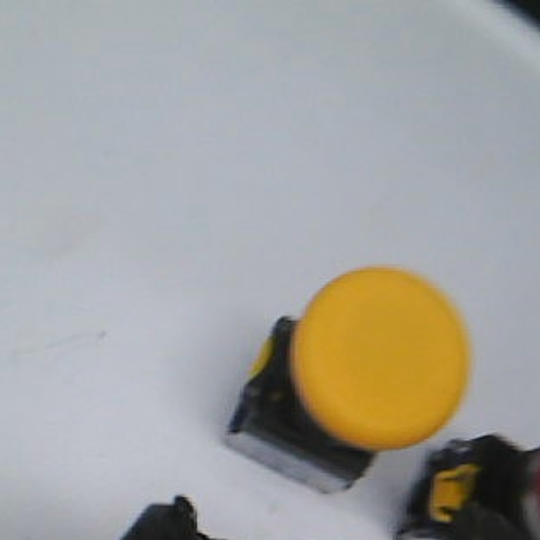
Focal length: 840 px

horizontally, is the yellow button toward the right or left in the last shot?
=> right
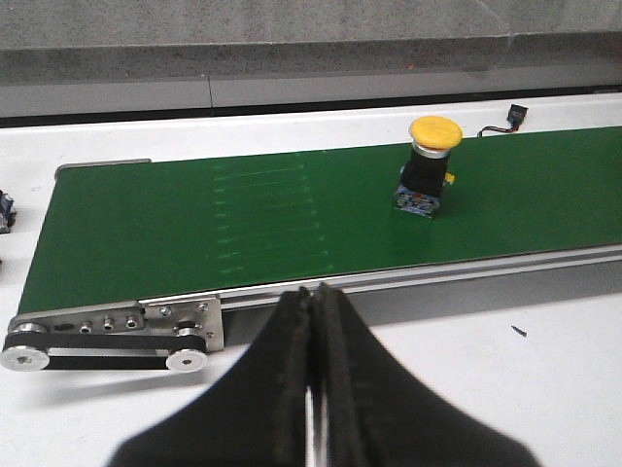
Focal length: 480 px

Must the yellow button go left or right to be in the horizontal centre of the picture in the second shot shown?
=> left
